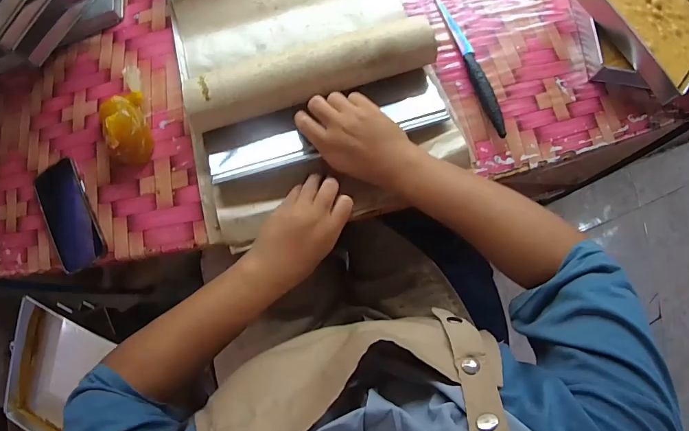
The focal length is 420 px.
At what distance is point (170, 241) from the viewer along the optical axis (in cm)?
46.5

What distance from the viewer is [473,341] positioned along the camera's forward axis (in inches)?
12.31

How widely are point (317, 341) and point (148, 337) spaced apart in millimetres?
156

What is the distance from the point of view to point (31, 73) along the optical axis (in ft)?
1.628

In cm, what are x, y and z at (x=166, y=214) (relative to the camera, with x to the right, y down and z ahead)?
(-21.1, 0.3, 47.2)

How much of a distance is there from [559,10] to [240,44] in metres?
0.481

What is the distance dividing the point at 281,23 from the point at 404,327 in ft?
1.324

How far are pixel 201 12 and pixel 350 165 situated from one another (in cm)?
29.5

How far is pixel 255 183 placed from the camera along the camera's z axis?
1.594 ft

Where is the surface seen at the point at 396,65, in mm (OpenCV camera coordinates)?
(63, -172, 465)

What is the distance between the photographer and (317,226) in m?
0.415

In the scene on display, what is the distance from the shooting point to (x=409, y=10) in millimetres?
518

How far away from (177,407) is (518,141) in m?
0.494

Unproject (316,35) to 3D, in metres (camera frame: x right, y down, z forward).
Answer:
(-0.033, -0.230, 0.503)

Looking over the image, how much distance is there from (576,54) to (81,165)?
2.350 feet

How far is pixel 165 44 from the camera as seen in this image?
0.503m

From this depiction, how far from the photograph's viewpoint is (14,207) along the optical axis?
0.468 metres

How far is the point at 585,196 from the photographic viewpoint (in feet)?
3.861
